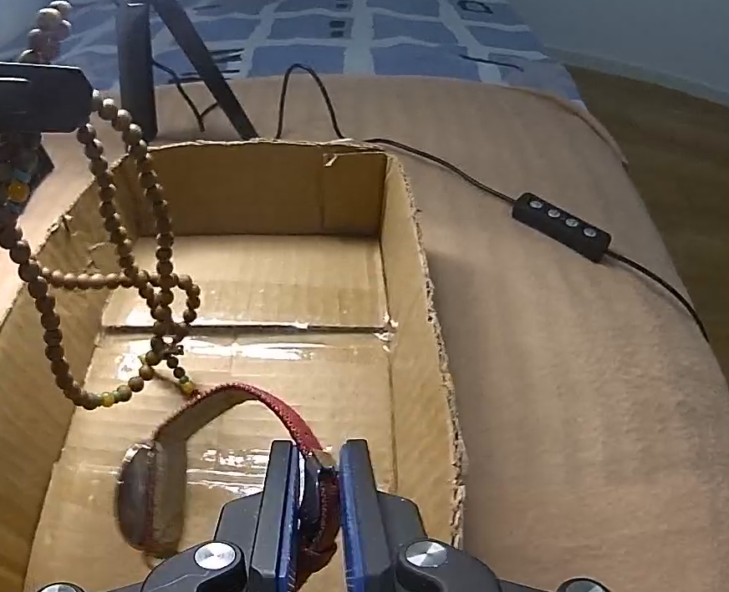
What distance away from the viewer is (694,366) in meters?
0.261

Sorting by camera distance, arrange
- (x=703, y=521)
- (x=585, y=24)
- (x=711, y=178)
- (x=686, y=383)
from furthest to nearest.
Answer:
1. (x=585, y=24)
2. (x=711, y=178)
3. (x=686, y=383)
4. (x=703, y=521)

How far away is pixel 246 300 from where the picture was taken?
0.891 feet

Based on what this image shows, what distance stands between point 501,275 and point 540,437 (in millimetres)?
108

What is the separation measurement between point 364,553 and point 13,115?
122 millimetres

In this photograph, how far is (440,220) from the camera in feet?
1.096

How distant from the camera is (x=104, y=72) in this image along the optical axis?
0.557 metres

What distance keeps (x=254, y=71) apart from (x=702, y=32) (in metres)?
1.629

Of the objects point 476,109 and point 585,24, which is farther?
point 585,24

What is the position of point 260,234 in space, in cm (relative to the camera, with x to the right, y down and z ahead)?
(-6.3, -3.8, 31.0)

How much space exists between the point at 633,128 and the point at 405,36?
896 millimetres

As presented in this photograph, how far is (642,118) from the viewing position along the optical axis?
126.4 centimetres

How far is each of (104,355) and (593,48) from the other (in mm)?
1710

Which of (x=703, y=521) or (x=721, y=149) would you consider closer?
(x=703, y=521)

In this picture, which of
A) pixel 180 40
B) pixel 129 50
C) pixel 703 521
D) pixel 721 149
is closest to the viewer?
pixel 703 521

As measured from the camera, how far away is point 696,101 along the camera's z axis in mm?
1442

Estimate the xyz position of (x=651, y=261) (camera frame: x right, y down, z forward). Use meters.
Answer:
(0.204, -0.026, 0.323)

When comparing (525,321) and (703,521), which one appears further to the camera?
(525,321)

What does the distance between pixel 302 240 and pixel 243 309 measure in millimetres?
63

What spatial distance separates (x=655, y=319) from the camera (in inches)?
11.09

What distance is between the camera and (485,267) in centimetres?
30.4

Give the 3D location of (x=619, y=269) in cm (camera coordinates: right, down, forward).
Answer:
(16.8, -1.9, 30.9)

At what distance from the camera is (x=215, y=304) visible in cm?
26.8
